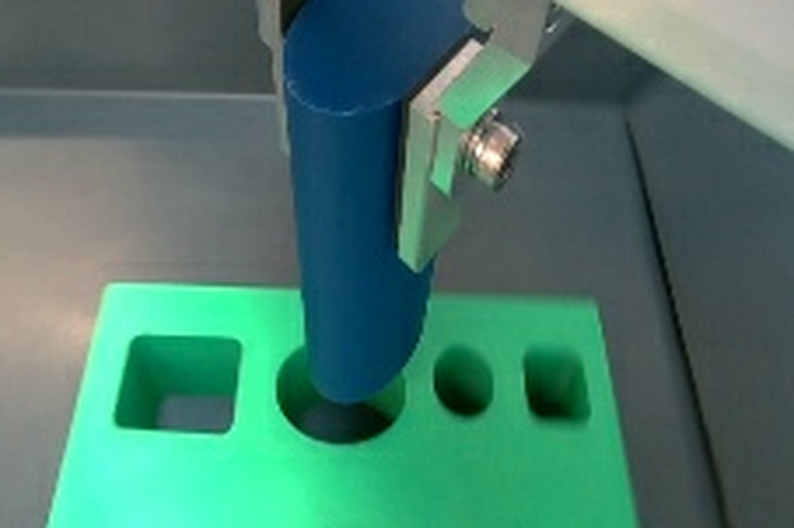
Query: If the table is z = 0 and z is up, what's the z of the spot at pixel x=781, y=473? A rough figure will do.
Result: 3 cm.
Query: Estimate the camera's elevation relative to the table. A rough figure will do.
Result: 26 cm.
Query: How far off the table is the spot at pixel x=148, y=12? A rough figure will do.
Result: 5 cm.
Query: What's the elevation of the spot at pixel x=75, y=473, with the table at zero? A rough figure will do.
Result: 5 cm.
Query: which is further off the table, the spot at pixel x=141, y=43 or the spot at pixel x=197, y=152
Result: The spot at pixel x=141, y=43.
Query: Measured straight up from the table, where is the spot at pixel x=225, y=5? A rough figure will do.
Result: 5 cm.
